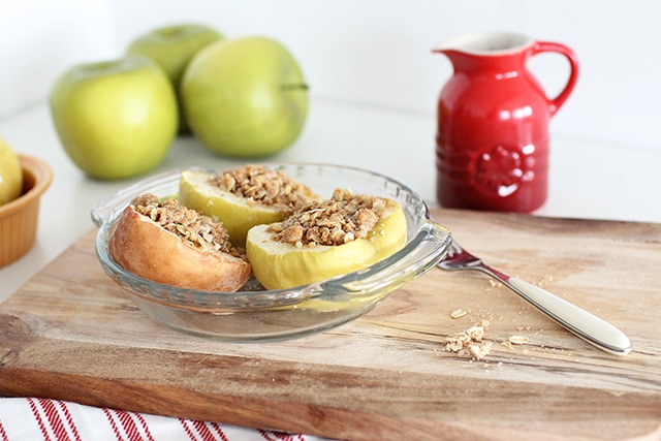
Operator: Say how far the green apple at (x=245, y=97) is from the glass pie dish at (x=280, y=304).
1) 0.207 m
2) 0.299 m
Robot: 2) 0.299 m
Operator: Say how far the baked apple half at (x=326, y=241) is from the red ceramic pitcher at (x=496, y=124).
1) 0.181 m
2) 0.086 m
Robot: 1) 0.181 m
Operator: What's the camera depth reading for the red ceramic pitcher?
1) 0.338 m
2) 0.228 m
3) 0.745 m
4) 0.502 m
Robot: 3) 0.745 m
